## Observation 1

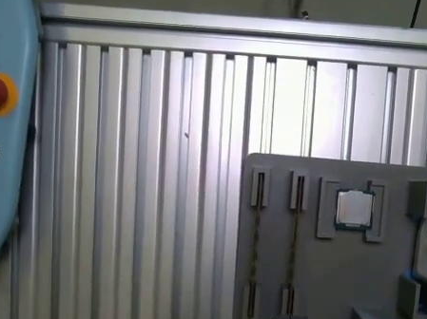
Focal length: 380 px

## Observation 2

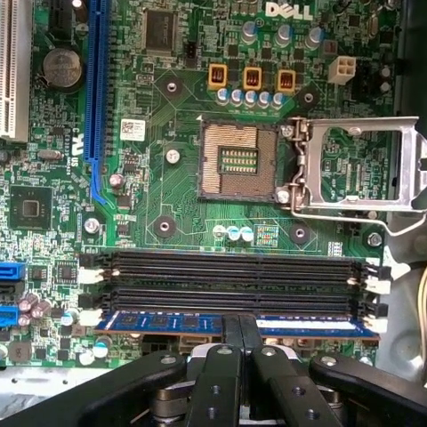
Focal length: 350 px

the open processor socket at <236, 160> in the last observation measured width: 4.1 centimetres
